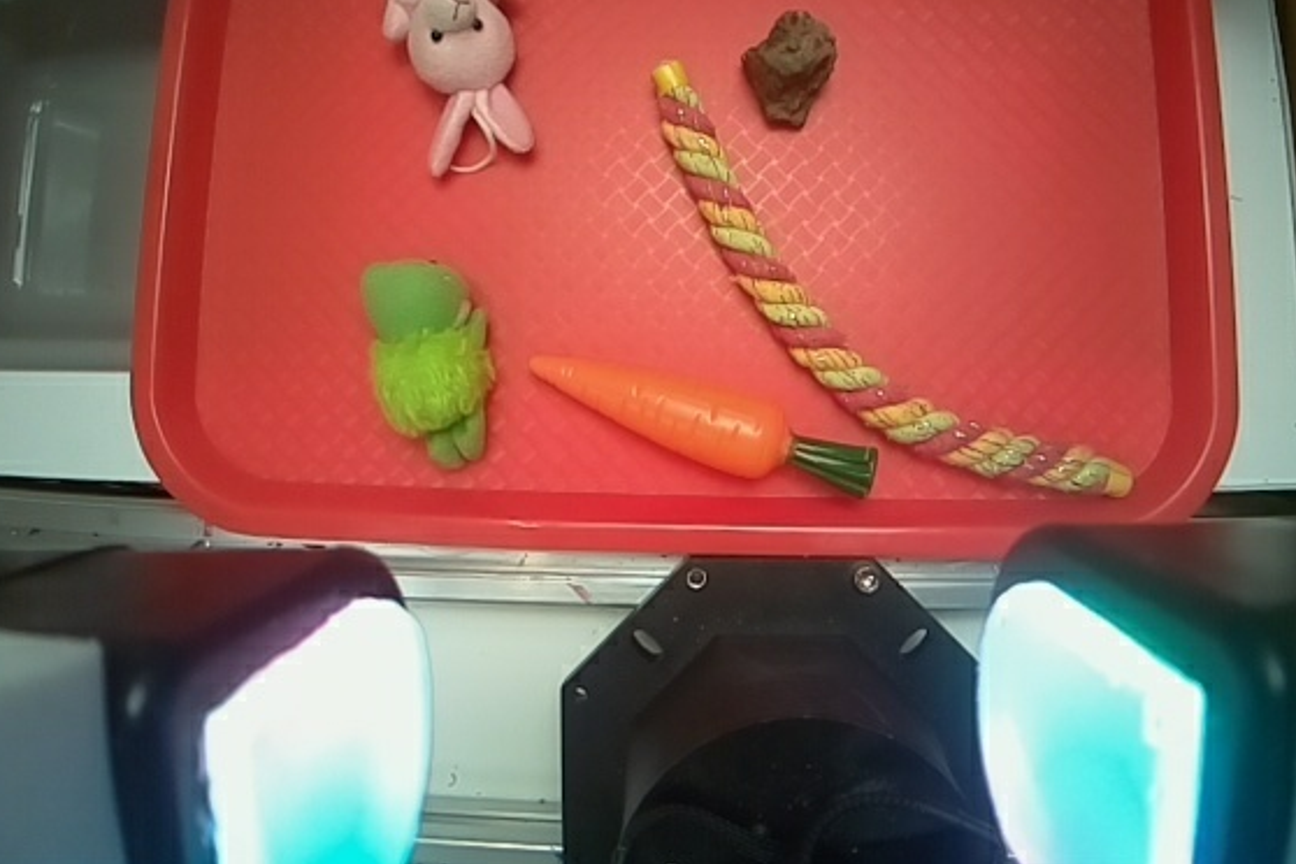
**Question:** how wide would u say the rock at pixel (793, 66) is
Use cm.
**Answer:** The real width of the rock at pixel (793, 66) is roughly 3.2 centimeters.

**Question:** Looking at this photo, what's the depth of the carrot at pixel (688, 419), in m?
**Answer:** The carrot at pixel (688, 419) has a depth from the camera of 0.286 meters.

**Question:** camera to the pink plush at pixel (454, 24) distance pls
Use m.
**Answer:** From the lens, the pink plush at pixel (454, 24) is about 0.286 meters away.

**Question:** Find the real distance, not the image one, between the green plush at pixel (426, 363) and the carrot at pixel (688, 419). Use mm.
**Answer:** Going straight from the green plush at pixel (426, 363) to the carrot at pixel (688, 419) covers 100 millimeters.

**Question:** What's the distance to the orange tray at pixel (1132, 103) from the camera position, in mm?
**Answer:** The orange tray at pixel (1132, 103) has a depth from the camera of 301 millimeters.

